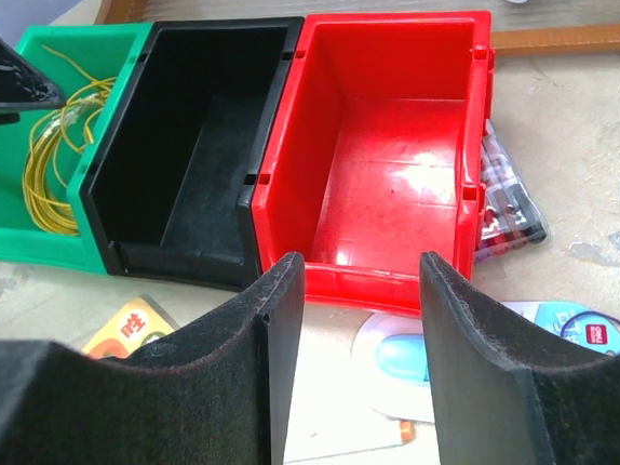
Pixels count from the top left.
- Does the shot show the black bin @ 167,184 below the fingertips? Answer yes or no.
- no
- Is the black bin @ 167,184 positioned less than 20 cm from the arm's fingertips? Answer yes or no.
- no
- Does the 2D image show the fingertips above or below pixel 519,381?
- above
